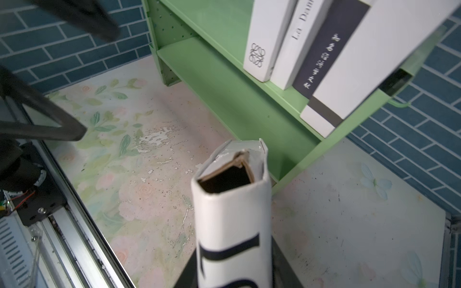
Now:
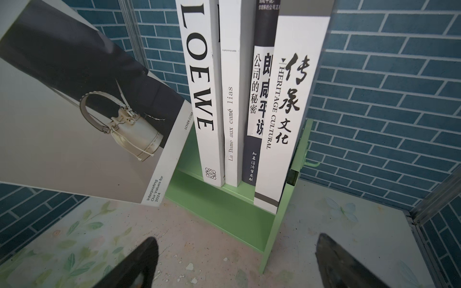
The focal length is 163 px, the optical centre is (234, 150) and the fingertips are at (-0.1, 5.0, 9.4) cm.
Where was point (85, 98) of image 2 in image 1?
out of view
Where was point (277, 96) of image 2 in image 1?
out of view
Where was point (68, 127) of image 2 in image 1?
out of view
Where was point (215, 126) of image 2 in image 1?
out of view
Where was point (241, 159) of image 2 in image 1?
[309, 44]
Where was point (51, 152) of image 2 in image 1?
out of view
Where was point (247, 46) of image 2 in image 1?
out of view
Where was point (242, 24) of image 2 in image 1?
out of view
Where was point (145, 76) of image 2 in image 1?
out of view
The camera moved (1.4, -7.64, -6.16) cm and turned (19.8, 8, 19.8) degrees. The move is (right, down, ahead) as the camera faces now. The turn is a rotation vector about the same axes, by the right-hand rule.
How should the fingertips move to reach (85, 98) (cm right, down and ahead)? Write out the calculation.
Match in image 1: out of view, so can't triangulate
Depth by eye ≈ 18.9 cm
Right of the camera ≈ -17.3 cm
Down from the camera ≈ -5.7 cm
Offset = (right, down, depth) - fingertips = (-17.3, -5.7, 18.9) - (-0.1, 5.0, 9.4) = (-17.2, -10.7, 9.5) cm
Is that point where the fingertips would close? no
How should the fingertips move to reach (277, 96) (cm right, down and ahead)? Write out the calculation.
Match in image 1: out of view, so can't triangulate
Depth by eye ≈ 17.6 cm
Right of the camera ≈ 4.7 cm
Down from the camera ≈ -5.5 cm
Offset = (right, down, depth) - fingertips = (4.7, -5.5, 17.6) - (-0.1, 5.0, 9.4) = (4.8, -10.5, 8.2) cm
Is that point where the fingertips would close? no
